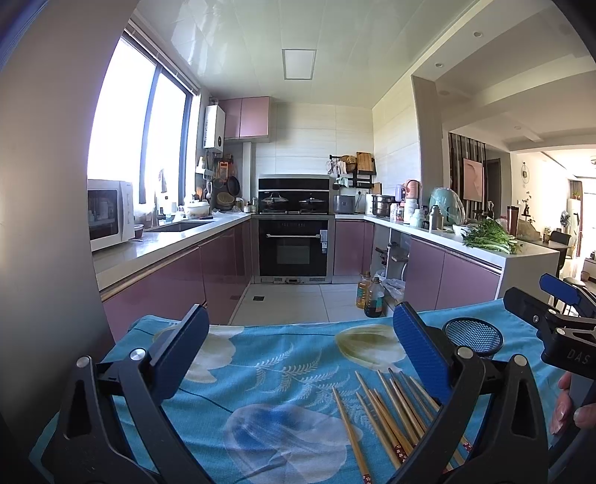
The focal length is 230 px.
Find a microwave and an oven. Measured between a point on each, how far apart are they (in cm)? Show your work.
Microwave: pixel (110, 216), depth ≈ 61.6 cm
Oven: pixel (292, 247), depth ≈ 250.4 cm
Difference in the image plane ≈ 62.8 cm
Depth difference = 250.4 - 61.6 = 188.8 cm
Straight-line distance = √(difference in the image plane² + depth difference²) = √(62.8² + 188.8²) = 199.0 cm
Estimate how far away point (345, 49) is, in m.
1.433
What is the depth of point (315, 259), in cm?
253.4
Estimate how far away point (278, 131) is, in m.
2.803
